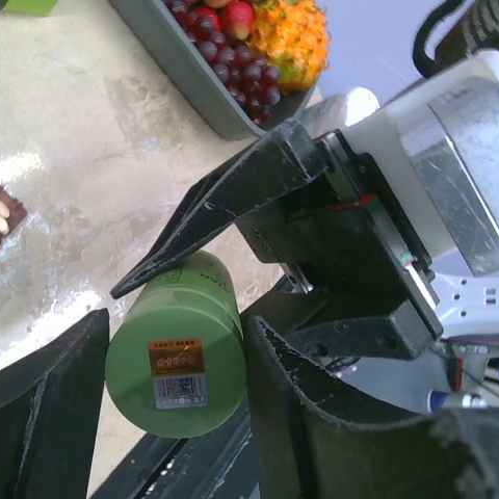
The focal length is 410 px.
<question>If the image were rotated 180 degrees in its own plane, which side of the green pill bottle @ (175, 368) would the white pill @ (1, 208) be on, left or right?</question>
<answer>right</answer>
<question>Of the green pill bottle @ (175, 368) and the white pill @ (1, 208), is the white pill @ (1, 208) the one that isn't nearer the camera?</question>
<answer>yes</answer>
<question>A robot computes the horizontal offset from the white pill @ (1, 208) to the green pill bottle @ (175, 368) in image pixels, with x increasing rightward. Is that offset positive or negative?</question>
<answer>positive</answer>
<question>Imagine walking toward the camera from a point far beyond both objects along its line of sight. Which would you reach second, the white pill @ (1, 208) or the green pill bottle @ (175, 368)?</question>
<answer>the green pill bottle</answer>
